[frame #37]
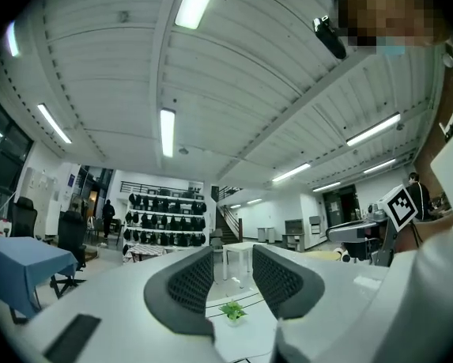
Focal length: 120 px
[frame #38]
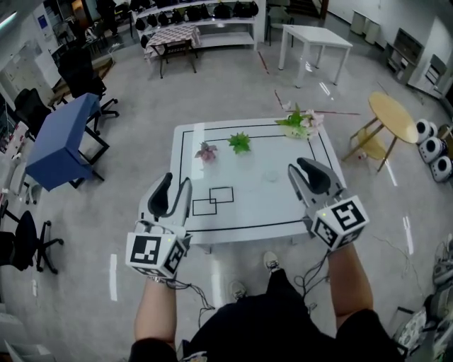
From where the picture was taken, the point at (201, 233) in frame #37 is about 3.0 m away.
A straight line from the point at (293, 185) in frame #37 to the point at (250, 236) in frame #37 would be 3.5 m long.
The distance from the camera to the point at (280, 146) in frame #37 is 2.6 m.
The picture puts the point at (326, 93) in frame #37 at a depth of 1.1 m.
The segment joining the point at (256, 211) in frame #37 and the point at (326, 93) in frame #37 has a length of 5.7 m.
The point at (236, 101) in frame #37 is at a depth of 1.6 m.
